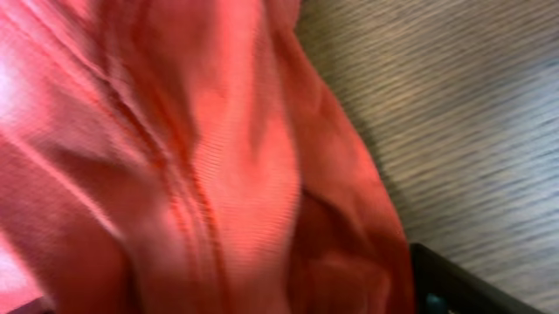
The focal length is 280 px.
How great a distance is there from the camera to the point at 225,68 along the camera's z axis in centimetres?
8.3

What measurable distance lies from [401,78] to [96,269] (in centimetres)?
10.7

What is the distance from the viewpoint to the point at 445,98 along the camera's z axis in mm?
94

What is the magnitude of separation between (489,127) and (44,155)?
0.136 metres

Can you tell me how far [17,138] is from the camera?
77 mm

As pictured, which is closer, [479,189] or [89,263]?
[89,263]

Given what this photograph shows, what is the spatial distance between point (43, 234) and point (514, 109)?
14.4 centimetres

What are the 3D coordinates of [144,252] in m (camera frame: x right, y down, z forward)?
(-0.039, 0.027, 0.081)

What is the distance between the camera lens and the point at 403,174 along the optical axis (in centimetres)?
9.7

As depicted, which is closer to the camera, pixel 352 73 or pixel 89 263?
pixel 89 263

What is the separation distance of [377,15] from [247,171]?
68 millimetres

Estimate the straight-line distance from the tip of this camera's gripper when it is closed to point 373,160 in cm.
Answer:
4.7

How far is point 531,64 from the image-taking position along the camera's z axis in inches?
3.55

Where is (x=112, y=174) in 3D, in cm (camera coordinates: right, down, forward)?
(-4.8, 0.5, 8.1)

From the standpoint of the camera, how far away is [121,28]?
0.080 metres

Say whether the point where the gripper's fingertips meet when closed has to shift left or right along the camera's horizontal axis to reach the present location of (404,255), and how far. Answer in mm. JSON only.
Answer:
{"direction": "right", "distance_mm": 40}

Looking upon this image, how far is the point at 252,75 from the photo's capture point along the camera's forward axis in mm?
82

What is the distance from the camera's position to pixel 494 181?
9.4 cm

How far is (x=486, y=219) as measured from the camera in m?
0.095

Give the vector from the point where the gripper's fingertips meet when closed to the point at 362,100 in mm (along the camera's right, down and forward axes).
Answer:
(30, -53, 2)

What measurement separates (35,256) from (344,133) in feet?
0.298

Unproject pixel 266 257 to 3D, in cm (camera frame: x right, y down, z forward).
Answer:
(-0.4, 2.9, 8.1)

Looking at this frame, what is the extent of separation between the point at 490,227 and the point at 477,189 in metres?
0.014
